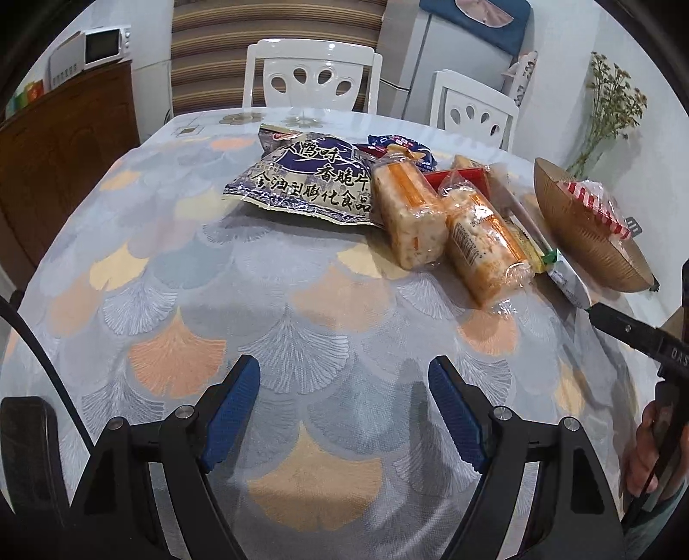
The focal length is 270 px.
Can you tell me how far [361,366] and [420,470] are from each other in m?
0.06

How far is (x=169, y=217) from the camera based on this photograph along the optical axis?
0.569ft

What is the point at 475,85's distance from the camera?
21.45 inches

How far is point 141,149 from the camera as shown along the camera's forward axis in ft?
0.83

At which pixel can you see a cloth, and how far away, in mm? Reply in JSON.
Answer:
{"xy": [301, 310], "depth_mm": 143}

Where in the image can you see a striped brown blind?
[275, 19]

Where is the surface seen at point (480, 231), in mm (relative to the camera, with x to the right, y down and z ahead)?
(82, -34, 139)

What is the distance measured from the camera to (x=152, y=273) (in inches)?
5.48

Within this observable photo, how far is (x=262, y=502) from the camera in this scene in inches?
3.13

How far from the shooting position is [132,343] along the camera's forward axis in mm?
109

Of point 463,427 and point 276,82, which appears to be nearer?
point 463,427

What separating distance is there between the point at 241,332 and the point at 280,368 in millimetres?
28

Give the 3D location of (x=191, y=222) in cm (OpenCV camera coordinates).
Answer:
(-11.4, -5.0, 17.3)

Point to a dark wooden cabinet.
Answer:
[64, 142]

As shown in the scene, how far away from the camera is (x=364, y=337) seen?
0.14m

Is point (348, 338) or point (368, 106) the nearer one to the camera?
point (348, 338)

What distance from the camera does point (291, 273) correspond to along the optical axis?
159 mm

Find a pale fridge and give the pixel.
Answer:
(456, 56)

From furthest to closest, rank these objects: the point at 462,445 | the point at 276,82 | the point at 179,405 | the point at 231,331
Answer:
the point at 276,82, the point at 231,331, the point at 179,405, the point at 462,445

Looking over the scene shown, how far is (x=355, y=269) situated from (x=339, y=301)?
2.8cm

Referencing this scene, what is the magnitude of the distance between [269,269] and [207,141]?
243mm
